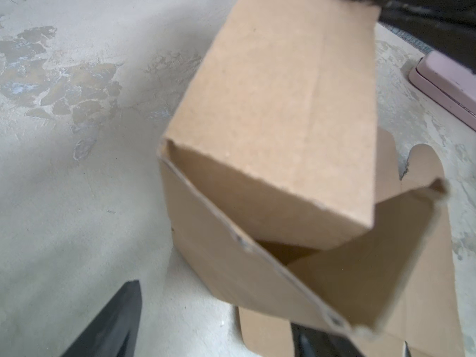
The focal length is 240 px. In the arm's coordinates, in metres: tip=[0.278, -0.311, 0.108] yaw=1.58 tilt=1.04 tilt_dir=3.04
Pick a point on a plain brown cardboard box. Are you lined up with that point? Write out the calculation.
Plain brown cardboard box: pixel (424, 324)
Spot straight below the gripper: (191, 304)
Error right in the picture ~ 0.197 m
Error up in the picture ~ -0.012 m
Picture right, in the arm's axes = (cos(yaw), sin(yaw)) = (cos(1.58), sin(1.58)) = (-0.009, 1.000)
Picture up, in the arm's axes = (-sin(yaw), cos(yaw)) = (-1.000, -0.009)
Move = error right * picture right + error up * picture up = 0.197 * (-0.009, 1.000) + (-0.012) * (-1.000, -0.009) = (0.010, 0.197) m
Goal = tip + move = (0.278, -0.311) + (0.010, 0.197) = (0.288, -0.114) m
Distance to move = sqrt(0.010**2 + 0.197**2) = 0.197 m
Lined up (within 0.02 m)? 0.197 >= 0.02, so no
